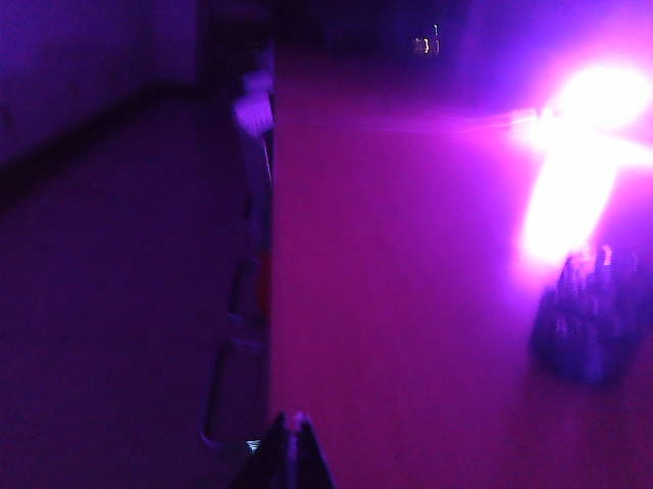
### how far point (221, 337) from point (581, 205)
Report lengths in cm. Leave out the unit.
133

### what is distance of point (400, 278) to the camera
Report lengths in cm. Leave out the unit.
52

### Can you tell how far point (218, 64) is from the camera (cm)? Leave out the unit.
586

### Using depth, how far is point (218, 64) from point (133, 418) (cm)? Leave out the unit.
535

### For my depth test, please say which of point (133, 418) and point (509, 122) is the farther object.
point (509, 122)

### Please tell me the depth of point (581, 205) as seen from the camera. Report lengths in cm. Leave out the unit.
86

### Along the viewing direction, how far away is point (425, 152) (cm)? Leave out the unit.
114

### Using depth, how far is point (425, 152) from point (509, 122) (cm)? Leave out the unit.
73

